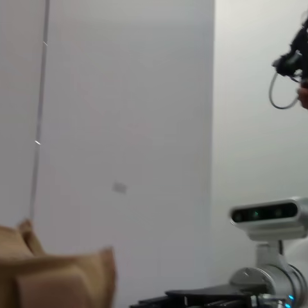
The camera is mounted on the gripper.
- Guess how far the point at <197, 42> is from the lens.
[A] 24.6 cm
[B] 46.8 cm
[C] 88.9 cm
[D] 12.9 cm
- [C] 88.9 cm
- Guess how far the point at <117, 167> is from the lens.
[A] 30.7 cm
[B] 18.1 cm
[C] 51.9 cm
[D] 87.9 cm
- [D] 87.9 cm
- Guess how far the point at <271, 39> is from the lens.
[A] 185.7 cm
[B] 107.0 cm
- [A] 185.7 cm
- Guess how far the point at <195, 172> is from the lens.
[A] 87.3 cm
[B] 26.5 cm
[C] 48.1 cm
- [A] 87.3 cm
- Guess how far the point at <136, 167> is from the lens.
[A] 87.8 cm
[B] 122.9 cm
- [A] 87.8 cm
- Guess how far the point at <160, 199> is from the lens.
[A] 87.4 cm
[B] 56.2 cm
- [A] 87.4 cm
